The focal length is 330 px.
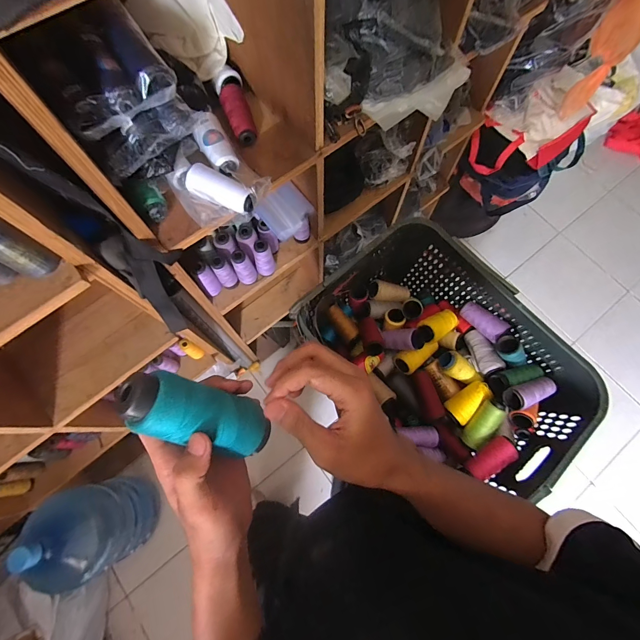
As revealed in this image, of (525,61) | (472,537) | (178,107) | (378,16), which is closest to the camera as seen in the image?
(472,537)

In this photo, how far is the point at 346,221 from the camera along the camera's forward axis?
0.921 metres

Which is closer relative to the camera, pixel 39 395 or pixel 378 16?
pixel 378 16

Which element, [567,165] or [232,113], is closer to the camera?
[232,113]

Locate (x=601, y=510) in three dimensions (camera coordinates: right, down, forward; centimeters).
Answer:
(104.8, 70.9, 122.5)

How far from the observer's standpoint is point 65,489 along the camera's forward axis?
0.914 metres

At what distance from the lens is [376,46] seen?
0.598 m

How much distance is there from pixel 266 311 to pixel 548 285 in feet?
4.183

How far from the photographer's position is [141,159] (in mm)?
471

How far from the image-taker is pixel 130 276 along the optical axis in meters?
0.575

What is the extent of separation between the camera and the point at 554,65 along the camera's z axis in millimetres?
893

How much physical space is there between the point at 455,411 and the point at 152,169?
72.9cm

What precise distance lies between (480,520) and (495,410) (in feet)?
1.410

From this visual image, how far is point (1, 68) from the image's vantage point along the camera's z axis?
28.3cm

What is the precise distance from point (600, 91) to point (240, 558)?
1.682 meters

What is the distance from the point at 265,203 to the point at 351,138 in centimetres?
23.1

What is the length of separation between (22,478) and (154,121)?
103.7 centimetres

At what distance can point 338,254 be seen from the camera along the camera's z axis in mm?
1043

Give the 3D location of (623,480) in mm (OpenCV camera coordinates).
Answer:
(1157, 612, 1255)

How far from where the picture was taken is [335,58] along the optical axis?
520 mm

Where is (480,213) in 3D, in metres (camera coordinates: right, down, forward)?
(0.703, -0.464, 1.441)

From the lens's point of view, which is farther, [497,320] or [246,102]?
[497,320]

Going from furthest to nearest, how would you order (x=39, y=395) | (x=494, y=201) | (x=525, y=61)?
(x=494, y=201), (x=525, y=61), (x=39, y=395)
